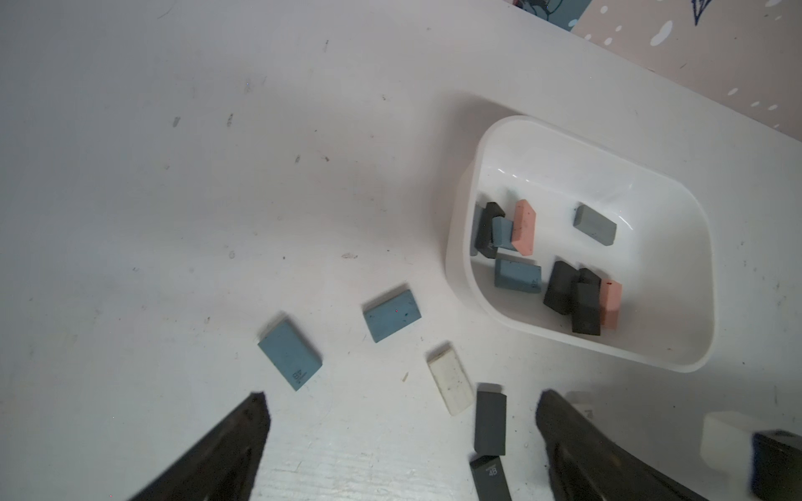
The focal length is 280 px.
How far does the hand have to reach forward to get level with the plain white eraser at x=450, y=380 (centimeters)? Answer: 9.9 centimeters.
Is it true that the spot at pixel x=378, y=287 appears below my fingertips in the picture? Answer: No.
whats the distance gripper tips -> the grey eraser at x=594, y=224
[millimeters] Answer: 299 millimeters.
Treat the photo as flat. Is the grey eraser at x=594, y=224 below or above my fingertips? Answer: Above.
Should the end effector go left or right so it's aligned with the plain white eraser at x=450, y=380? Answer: Right.
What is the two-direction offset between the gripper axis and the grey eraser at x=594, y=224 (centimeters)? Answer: Right: 20.7 centimeters, down: 2.9 centimeters.
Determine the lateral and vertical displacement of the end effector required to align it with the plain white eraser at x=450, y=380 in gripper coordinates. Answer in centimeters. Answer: Right: 4.2 centimeters, down: 11.2 centimeters.
